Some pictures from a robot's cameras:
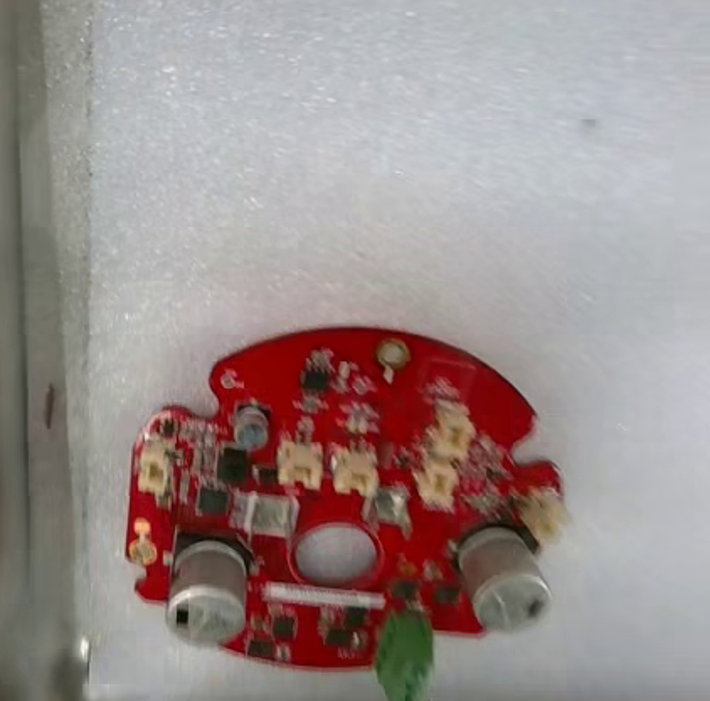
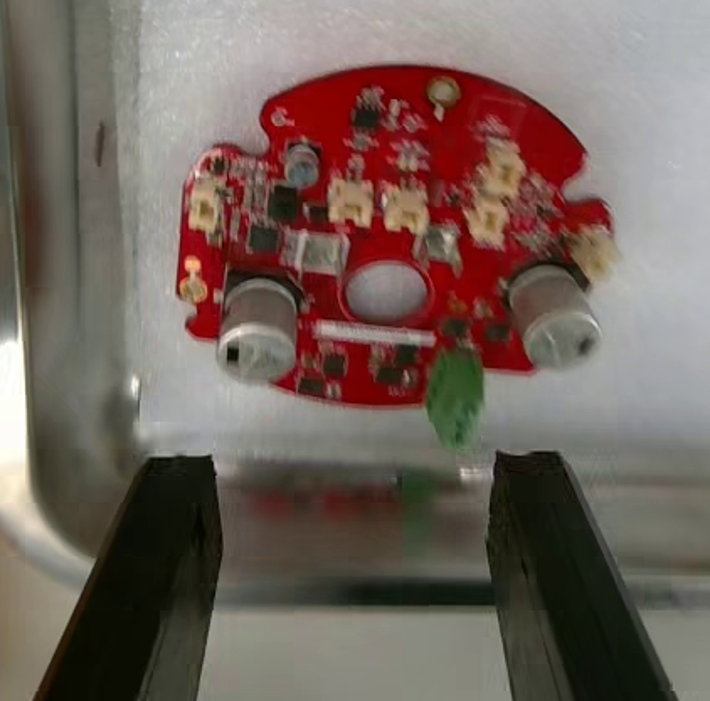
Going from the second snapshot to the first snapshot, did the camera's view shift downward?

no

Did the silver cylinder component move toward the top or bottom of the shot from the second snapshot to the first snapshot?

bottom

